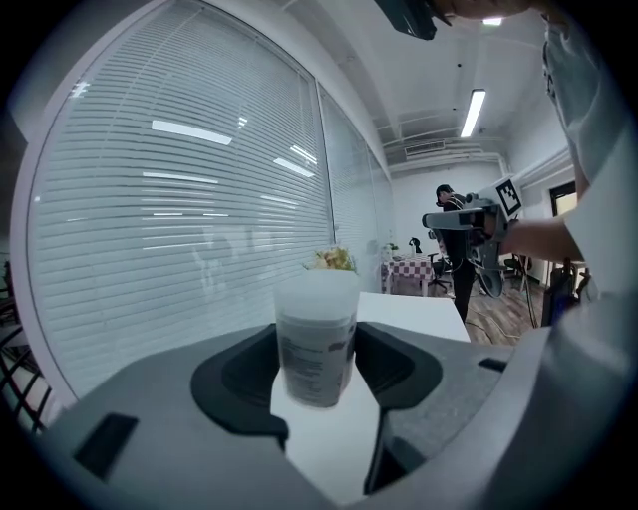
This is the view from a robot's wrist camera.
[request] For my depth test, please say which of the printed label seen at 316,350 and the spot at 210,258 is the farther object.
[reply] spot at 210,258
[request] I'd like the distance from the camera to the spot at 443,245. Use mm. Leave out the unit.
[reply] 239
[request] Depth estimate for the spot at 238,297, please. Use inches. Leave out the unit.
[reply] 15.5
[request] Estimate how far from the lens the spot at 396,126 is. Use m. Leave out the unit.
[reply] 2.221
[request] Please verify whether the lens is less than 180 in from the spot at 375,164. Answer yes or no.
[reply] Yes.
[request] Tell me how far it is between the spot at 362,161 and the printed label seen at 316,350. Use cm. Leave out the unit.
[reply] 177.4
